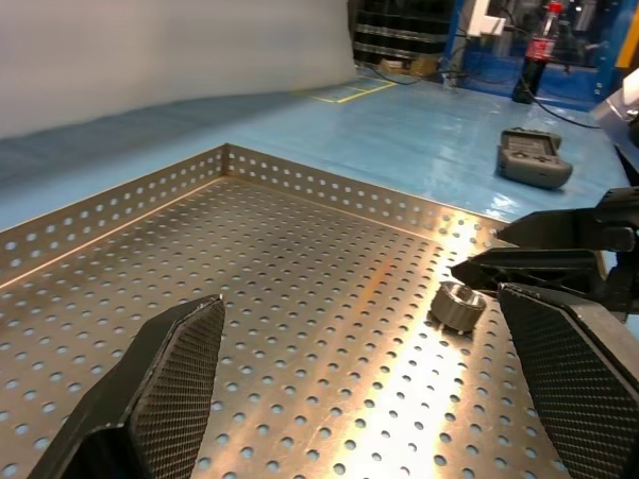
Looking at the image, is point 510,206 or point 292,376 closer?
point 292,376

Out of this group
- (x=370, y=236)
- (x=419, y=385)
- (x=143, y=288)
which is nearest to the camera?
(x=419, y=385)

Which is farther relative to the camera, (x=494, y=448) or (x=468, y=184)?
(x=468, y=184)

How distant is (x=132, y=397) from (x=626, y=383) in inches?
2.96

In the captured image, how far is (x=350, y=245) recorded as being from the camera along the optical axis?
387 mm

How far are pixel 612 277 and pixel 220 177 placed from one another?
39.0cm

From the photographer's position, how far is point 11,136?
536 millimetres

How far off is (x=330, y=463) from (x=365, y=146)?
1.698ft

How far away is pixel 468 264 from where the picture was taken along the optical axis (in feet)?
0.93

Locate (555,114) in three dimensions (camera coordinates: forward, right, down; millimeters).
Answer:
(1031, 588, -313)

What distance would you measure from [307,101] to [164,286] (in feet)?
2.10

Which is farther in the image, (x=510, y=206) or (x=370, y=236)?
(x=510, y=206)

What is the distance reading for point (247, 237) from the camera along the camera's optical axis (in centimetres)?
38.2

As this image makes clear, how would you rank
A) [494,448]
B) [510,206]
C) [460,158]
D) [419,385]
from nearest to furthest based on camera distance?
[494,448] → [419,385] → [510,206] → [460,158]

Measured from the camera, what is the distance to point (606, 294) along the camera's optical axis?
22.8cm

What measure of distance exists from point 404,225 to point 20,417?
0.34 meters

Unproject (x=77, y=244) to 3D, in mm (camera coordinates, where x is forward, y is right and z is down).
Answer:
(336, -196, 5)

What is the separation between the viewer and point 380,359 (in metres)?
0.27

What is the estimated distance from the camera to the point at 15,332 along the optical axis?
25.6 cm

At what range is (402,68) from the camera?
1.27 meters

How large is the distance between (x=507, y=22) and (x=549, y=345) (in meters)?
1.32

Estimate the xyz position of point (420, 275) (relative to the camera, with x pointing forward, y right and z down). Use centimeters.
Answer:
(35.6, 8.7, 3.2)

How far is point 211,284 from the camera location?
12.42 inches
